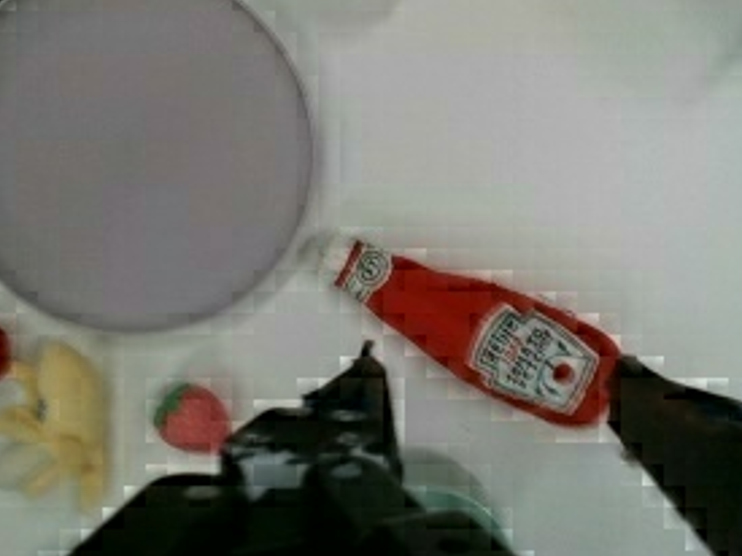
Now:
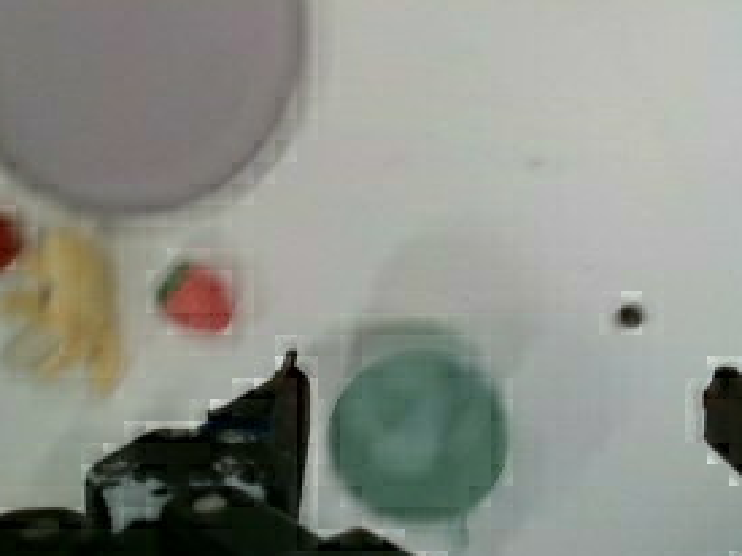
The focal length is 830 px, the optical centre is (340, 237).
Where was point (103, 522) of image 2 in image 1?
on the gripper
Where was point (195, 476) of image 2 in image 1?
on the gripper
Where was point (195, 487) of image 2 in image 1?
on the gripper
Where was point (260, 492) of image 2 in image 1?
on the gripper
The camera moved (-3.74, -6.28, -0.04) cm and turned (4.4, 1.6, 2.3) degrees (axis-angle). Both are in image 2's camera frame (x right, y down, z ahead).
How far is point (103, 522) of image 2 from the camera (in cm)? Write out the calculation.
In image 1: it moves with the camera, so can't triangulate
Depth by eye ~ 10.6 cm
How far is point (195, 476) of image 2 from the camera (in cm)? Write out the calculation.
In image 1: it moves with the camera, so can't triangulate
Depth by eye ~ 11.1 cm
